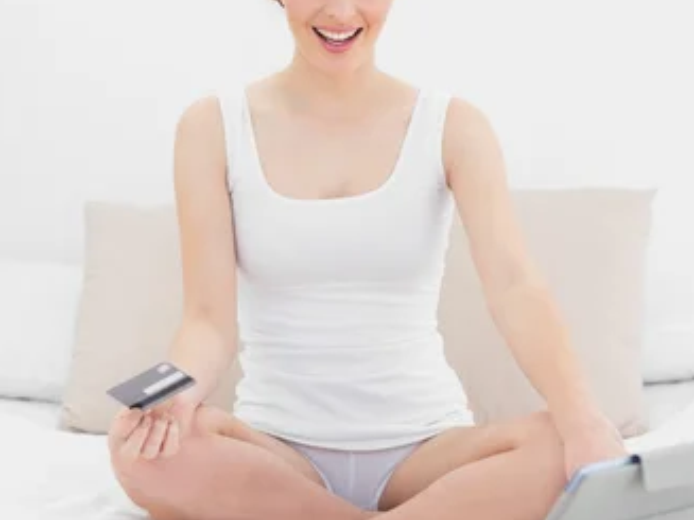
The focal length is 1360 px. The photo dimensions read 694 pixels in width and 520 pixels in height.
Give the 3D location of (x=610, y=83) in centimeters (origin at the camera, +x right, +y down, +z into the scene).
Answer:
(55, -37, 282)

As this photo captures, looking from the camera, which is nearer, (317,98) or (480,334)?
(317,98)

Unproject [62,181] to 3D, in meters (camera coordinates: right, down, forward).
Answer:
(-0.59, -0.16, 2.84)

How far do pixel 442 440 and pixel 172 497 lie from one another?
0.36 metres

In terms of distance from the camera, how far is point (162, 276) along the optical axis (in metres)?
2.35

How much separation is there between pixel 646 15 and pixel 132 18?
1061 mm

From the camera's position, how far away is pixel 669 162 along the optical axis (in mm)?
2820

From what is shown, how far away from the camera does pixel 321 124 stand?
1.92 metres

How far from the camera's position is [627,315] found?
233 cm

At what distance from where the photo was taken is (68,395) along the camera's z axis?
2.29m

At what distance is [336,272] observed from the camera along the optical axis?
71.6 inches

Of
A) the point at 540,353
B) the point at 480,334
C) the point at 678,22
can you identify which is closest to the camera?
the point at 540,353

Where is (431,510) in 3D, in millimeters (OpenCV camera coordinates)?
(101, 297, 1614)

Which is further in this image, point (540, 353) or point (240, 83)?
point (240, 83)

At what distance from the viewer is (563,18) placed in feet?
9.24

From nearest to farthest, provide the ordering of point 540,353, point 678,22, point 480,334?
1. point 540,353
2. point 480,334
3. point 678,22

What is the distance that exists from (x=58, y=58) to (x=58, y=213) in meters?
0.32

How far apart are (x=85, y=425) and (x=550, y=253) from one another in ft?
2.73

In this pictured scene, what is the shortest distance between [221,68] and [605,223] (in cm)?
91

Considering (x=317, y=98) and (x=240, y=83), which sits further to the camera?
(x=240, y=83)

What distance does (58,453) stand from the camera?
6.77ft

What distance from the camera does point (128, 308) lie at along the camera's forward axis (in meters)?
2.33

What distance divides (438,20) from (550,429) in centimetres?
139
